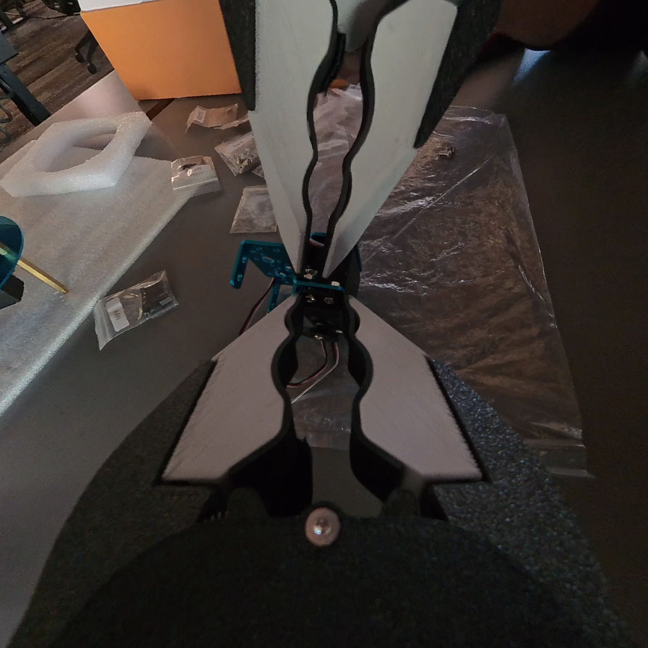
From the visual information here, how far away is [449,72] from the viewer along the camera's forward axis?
0.350 feet

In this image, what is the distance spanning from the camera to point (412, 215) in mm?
233

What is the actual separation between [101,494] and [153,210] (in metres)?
0.281

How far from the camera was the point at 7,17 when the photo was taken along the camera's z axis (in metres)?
3.247

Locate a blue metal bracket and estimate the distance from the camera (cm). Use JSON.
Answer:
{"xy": [261, 251], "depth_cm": 16.4}

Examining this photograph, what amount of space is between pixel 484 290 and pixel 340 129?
21.5 centimetres

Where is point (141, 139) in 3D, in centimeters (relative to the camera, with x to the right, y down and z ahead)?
(-20.2, -20.6, 34.8)

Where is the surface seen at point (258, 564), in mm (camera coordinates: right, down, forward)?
(-10, 37, 47)

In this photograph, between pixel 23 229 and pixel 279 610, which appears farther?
pixel 23 229

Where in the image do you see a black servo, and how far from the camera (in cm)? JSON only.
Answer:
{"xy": [317, 320], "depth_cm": 16.0}

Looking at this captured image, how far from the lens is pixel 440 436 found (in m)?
0.071

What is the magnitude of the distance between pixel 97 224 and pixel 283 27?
0.264 meters

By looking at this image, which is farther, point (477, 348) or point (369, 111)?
point (477, 348)

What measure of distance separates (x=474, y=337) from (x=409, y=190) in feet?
0.448

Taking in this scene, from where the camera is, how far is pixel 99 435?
18.6 cm

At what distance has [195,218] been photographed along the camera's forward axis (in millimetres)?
273

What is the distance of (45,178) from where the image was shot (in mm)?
305

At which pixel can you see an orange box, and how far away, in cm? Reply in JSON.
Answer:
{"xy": [167, 41], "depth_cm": 34.0}

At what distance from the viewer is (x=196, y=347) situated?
0.207m

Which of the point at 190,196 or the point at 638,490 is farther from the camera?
the point at 190,196

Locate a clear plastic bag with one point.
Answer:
(456, 259)
